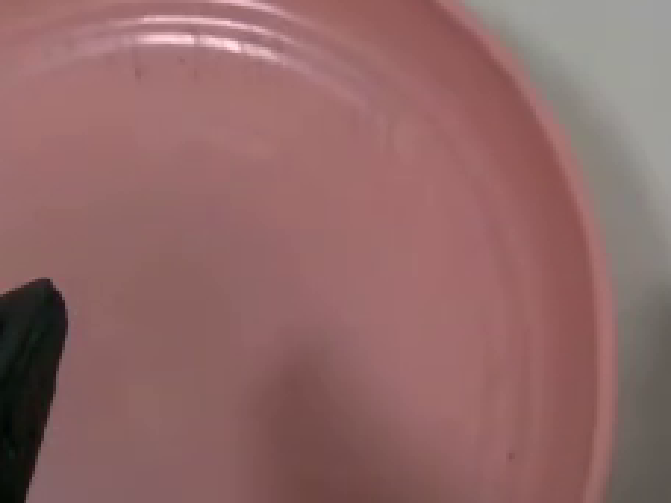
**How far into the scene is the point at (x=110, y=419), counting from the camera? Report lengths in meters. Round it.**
0.17 m

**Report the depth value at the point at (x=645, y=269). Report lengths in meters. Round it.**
0.17 m

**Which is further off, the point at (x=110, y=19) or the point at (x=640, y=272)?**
The point at (x=110, y=19)

